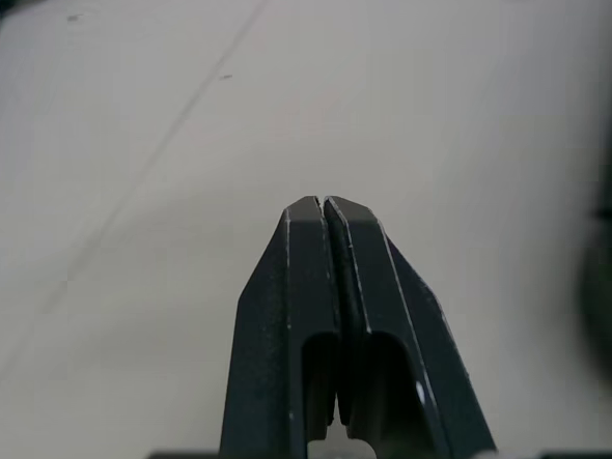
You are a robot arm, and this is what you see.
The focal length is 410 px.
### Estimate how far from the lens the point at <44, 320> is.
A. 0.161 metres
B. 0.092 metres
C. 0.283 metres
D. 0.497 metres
A. 0.161 metres

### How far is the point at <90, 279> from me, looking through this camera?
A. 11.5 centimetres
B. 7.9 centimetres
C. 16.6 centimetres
C. 16.6 centimetres

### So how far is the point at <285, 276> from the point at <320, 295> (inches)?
0.3 inches

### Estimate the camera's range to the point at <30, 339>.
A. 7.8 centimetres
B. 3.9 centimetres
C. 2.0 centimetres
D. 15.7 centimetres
D. 15.7 centimetres

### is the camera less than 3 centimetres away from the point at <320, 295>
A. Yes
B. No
B. No

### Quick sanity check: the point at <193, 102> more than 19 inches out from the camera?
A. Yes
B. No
B. No

